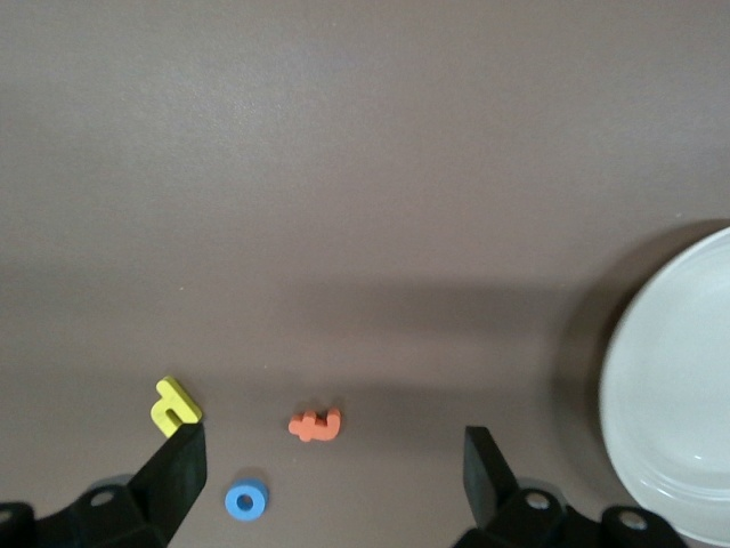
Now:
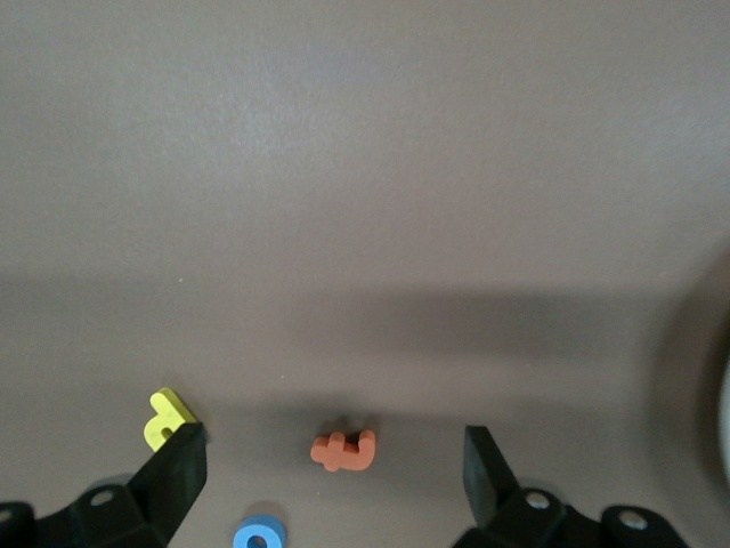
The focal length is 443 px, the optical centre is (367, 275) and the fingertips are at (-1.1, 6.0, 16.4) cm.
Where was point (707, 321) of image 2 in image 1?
[604, 308]
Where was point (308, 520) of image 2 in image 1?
[286, 480]
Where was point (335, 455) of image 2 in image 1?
[308, 428]
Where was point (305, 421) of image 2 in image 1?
[284, 400]
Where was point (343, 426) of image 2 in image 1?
[315, 405]
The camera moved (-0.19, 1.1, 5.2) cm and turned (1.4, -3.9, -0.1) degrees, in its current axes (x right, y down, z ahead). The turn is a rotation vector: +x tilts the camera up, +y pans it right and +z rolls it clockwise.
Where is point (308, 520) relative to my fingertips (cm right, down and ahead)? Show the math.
Match in image 1: (286, 480)
Lens distortion: small
With the camera's turn undone = (286, 480) rotated by (-1.4, 3.9, 0.1) degrees = (316, 491)
Disparity in y = 491 - 520 = -29 px
Pixels from centre = 491 - 275 = 216 px
Depth = (focal length · move down - pixels from centre · move ahead) / disparity = (443 · 1.1 - 216 · 5.2) / (-29) = (487.3 - 1123.2) / (-29) = -635.9 / (-29) = 21.9 cm
Right of the camera = (x - centre x) · depth / focal length = (308 - 367) · 21.9 / 443 = -2.9 cm
Down from the camera = (y - centre y) · depth / focal length = (520 - 275) · 21.9 / 443 = 12.1 cm
Offset = (right, down, depth) - fingertips = (-2.9, 12.1, 21.9) - (-1.1, 6.0, 16.4) = (-1.8, 6.1, 5.5) cm
Would closing now pinch that exact spot? no
